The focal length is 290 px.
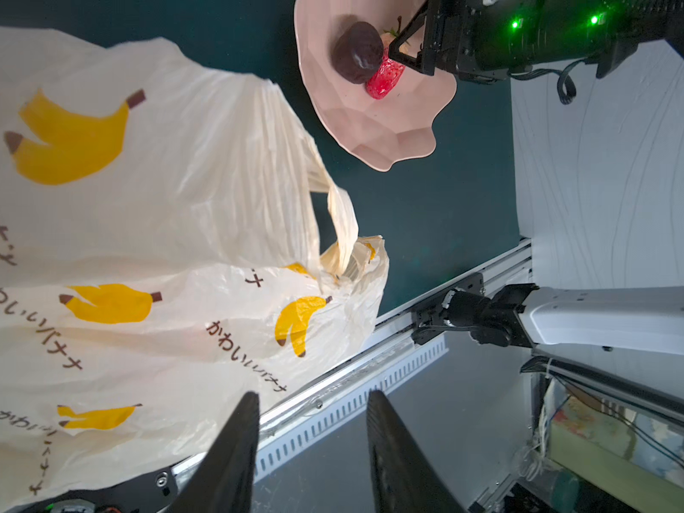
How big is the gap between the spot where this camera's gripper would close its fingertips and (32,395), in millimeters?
213

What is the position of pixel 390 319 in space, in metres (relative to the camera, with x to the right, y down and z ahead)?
(0.076, 0.097, 0.482)

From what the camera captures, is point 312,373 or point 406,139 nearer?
point 312,373

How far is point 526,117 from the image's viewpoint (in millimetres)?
628

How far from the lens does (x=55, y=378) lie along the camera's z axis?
0.558 feet

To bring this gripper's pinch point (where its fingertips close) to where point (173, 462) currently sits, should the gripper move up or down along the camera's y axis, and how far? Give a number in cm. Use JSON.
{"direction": "down", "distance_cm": 13.4}

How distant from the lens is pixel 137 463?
0.235 m

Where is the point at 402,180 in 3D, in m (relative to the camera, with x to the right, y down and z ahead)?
(0.093, -0.112, 0.461)

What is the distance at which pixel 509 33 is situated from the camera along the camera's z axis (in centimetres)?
27.1

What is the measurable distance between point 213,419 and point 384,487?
0.237m

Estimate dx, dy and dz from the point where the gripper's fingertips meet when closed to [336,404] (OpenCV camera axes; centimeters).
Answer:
(-0.1, 15.9, 34.0)

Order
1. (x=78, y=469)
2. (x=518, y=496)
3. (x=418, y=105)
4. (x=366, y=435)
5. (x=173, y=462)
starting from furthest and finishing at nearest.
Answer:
(x=518, y=496) > (x=366, y=435) > (x=418, y=105) > (x=173, y=462) > (x=78, y=469)

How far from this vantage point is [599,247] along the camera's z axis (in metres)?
0.622

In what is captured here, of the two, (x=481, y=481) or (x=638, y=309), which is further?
(x=481, y=481)

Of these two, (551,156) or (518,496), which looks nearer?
(551,156)

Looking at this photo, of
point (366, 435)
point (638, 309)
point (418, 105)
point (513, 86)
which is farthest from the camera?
point (513, 86)

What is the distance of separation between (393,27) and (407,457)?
1.509 ft

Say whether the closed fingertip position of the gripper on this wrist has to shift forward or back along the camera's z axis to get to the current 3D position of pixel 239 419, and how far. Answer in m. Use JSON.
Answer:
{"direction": "back", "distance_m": 0.018}

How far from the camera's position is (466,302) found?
51.1 centimetres

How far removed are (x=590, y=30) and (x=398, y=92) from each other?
0.220 meters

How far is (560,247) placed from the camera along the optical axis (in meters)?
0.668

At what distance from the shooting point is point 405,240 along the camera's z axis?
47.9 centimetres

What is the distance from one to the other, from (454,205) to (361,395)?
13.70 inches

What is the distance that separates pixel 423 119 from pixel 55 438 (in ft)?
1.657

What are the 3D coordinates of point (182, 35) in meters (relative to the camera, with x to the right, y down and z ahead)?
(-0.161, -0.209, 0.271)

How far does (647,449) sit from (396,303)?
70.4 cm

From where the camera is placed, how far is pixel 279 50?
1.079ft
